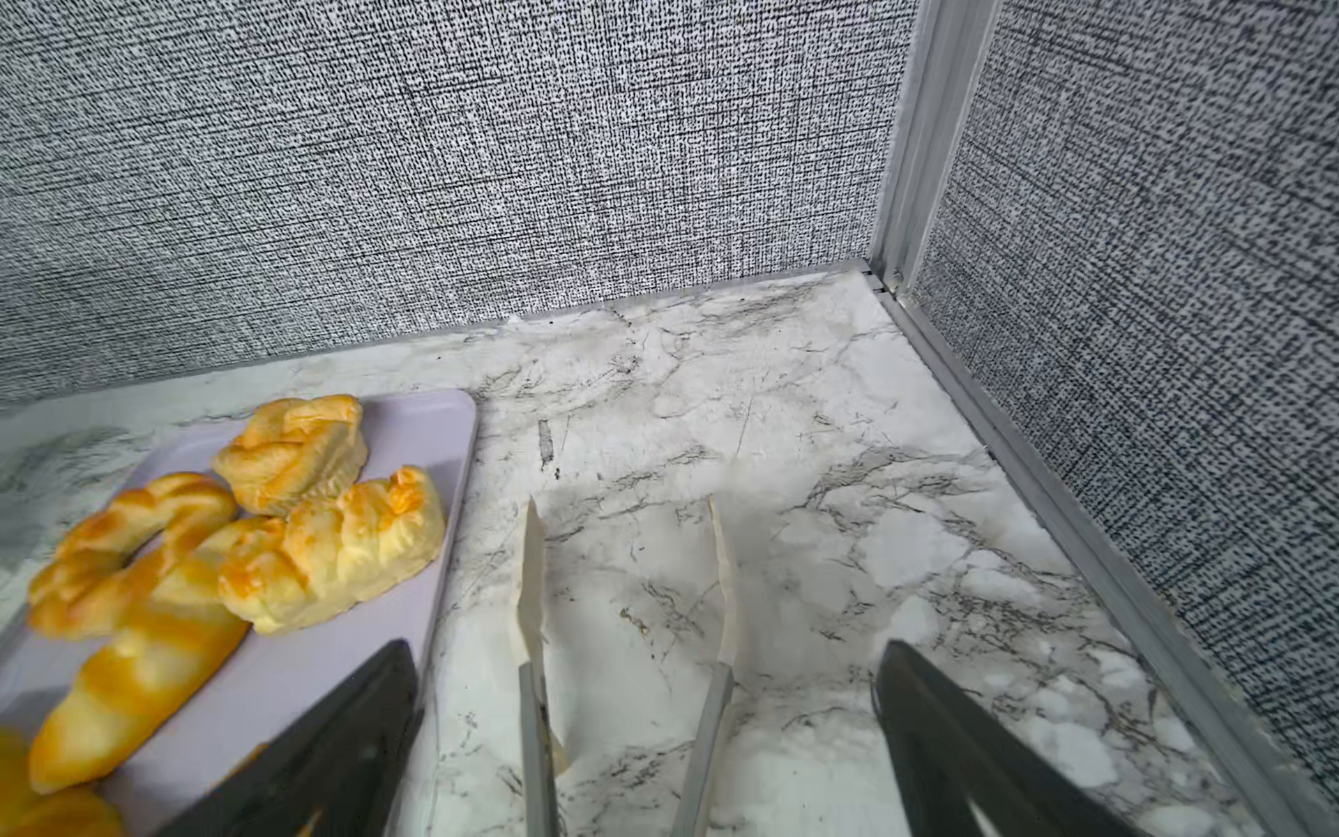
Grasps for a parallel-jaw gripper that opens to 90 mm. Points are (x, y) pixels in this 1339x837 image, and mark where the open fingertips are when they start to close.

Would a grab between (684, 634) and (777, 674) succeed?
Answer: Yes

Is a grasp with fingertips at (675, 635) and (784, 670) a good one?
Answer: Yes

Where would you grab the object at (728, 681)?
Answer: [[702, 626], [764, 641]]

